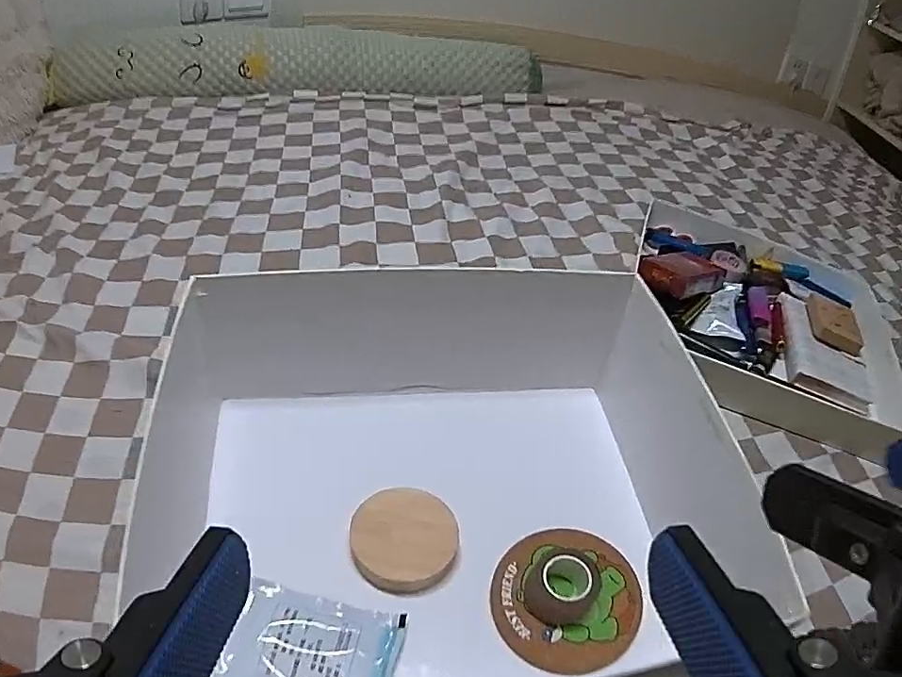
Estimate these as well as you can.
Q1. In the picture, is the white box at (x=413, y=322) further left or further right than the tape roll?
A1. Left.

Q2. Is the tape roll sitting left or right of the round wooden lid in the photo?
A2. Right.

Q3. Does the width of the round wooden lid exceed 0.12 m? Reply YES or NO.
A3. NO.

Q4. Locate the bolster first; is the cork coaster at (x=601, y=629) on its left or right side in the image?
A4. Right.

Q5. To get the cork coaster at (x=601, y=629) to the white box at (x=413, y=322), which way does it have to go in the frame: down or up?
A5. Up.

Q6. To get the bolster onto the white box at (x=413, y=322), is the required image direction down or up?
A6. Down.

